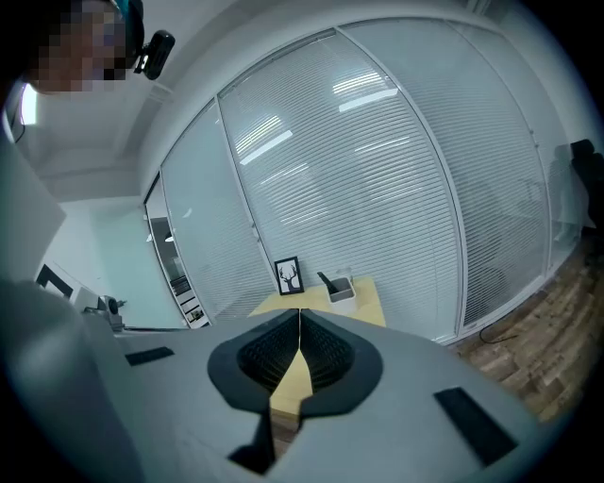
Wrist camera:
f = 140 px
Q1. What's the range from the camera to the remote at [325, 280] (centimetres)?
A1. About 51.4 cm.

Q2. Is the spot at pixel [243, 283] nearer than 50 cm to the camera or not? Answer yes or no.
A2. No.

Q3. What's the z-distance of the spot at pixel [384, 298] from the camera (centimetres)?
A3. About 71.1 cm.

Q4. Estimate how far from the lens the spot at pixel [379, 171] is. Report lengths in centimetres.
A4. About 61.8 cm.

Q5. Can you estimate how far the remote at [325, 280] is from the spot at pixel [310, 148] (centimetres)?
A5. About 68.1 cm.

